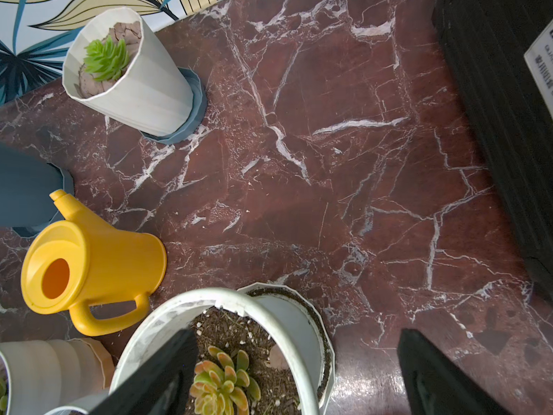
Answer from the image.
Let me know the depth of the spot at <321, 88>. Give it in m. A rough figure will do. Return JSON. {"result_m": 0.36}
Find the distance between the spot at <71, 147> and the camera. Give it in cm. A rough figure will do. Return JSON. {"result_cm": 51}
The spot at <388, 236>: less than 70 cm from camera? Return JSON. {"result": true}
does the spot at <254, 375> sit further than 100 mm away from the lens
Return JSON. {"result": true}
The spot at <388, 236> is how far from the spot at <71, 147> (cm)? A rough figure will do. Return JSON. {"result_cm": 61}
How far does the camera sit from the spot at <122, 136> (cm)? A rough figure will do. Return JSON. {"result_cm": 47}
